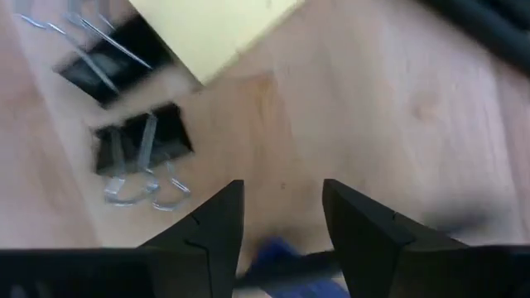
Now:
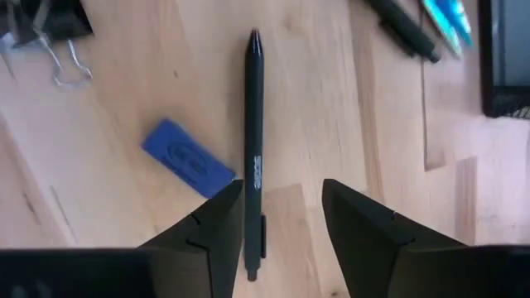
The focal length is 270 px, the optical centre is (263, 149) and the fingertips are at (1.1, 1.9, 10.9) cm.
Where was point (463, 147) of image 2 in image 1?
out of view
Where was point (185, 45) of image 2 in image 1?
[293, 151]
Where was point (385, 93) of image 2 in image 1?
out of view
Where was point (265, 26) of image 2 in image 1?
[388, 115]
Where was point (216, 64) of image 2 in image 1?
[329, 167]
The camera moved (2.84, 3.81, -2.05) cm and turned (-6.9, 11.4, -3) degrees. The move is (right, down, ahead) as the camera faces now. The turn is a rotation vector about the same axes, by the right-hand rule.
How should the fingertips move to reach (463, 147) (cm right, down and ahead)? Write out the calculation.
Same point in image 1: out of view, so can't triangulate
Depth ≈ 18.6 cm
Right of the camera ≈ 14.0 cm
Down from the camera ≈ -0.1 cm
Offset = (right, down, depth) - fingertips = (14.0, -0.1, 18.6) - (1.1, 1.9, 10.9) = (12.9, -2.0, 7.7) cm
If I closed now, would that point be between the fingertips? no
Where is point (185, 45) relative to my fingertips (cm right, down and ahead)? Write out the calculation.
Same point in image 1: (293, 151)
Lens distortion: small
With the camera's turn undone = (293, 151) rotated by (6.9, -11.4, 3) degrees = (240, 118)
Disparity in y = 118 - 45 = 73 px
Pixels from centre = 118 - 149 = -31 px
Depth = (focal length × move down - pixels from centre × move ahead) / disparity = (270 × 3.81 - (-31) × (-2.05)) / 73 = (1028.7 - 63.55) / 73 = 965.15 / 73 = 13.2 cm
Right of the camera = (x - centre x) × depth / focal length = (185 - 263) × 13.2 / 270 = -3.8 cm
Down from the camera = (y - centre y) × depth / focal length = (45 - 149) × 13.2 / 270 = -5.1 cm
Offset = (right, down, depth) - fingertips = (-3.8, -5.1, 13.2) - (1.1, 1.9, 10.9) = (-4.9, -7.0, 2.3) cm
If I closed now, would that point be between the fingertips? no
